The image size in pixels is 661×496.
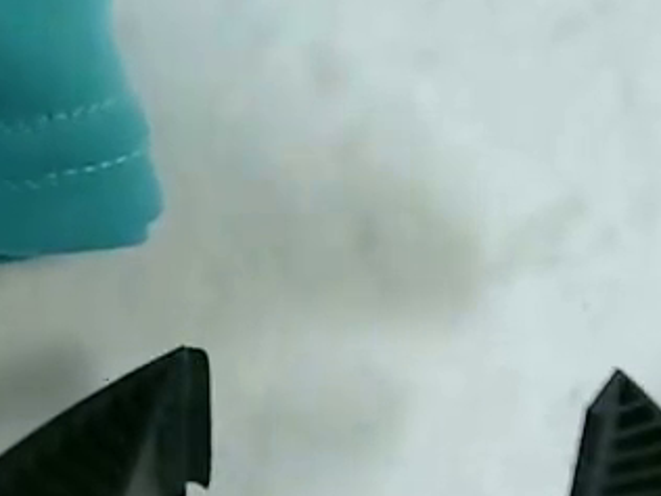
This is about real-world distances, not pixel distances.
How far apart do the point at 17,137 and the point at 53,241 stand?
0.016m

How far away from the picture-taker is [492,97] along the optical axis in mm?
149

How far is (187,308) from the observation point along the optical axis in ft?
0.456

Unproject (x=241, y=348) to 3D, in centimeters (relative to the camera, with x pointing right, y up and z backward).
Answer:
(-1.3, -1.5, -14.1)

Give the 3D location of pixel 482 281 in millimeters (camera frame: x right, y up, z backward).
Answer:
(23, -5, -149)

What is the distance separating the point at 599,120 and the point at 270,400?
2.64 inches

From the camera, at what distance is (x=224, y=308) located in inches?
5.51

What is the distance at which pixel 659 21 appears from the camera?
155 mm

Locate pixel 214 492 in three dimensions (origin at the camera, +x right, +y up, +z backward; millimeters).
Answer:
(-17, -36, -140)

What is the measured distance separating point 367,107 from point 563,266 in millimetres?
40

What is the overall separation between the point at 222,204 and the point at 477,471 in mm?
57

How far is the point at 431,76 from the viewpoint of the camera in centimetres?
14.6

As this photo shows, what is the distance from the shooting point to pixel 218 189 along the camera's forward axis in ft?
0.457

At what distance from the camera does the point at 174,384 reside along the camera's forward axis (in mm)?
114

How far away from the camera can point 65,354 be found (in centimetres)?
13.5

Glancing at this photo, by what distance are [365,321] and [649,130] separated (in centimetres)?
5.4

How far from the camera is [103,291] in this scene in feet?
0.446

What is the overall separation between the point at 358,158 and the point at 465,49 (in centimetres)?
2.4
